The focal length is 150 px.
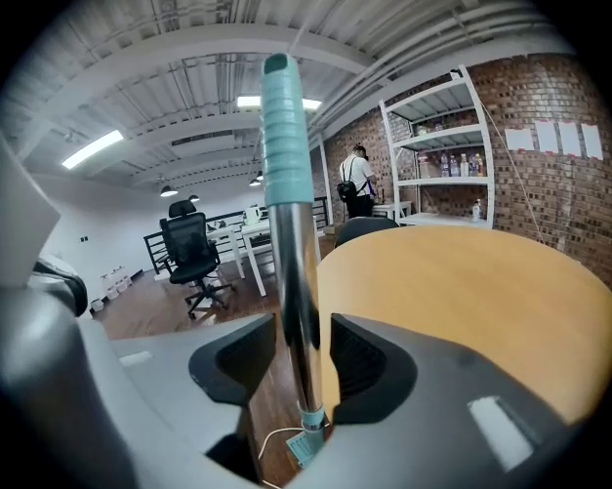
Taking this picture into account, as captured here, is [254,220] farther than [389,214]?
Yes

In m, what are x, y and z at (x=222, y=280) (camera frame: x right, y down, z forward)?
(-1.333, 0.577, 2.113)

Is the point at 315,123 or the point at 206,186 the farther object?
the point at 206,186

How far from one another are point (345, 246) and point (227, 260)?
3.091 meters

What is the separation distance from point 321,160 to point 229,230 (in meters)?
2.982

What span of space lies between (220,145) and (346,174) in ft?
10.007

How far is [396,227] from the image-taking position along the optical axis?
0.700 m

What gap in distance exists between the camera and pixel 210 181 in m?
4.317

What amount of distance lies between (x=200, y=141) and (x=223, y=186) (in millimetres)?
2329

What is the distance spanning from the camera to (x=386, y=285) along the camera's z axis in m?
0.306

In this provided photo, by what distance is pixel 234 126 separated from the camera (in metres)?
2.270

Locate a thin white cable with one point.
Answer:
[278,430]

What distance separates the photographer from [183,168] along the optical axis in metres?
3.274

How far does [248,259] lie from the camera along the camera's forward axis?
292.2 centimetres

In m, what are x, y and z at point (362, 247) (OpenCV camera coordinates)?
(0.211, 0.011, 0.526)

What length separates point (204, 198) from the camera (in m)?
4.316

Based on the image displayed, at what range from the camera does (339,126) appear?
2625mm

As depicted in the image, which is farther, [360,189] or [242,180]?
[242,180]
